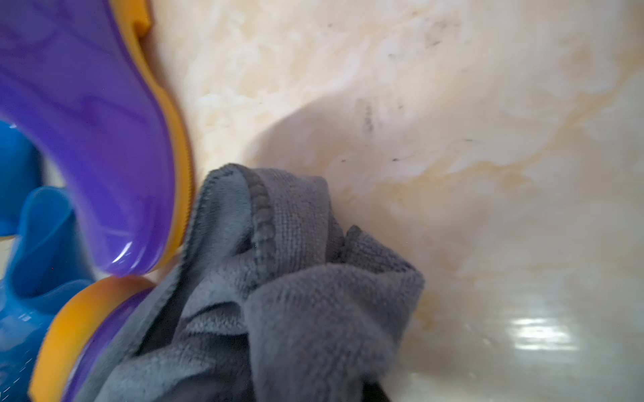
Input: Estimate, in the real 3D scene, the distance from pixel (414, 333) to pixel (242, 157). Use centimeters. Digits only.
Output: 12.9
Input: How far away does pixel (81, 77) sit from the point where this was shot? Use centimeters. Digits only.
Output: 13.6
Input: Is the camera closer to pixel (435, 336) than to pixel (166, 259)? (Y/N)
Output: Y
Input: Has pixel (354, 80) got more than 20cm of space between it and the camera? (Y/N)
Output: N
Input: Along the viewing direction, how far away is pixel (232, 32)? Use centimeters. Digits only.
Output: 14.9
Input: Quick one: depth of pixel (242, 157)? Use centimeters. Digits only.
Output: 14.4
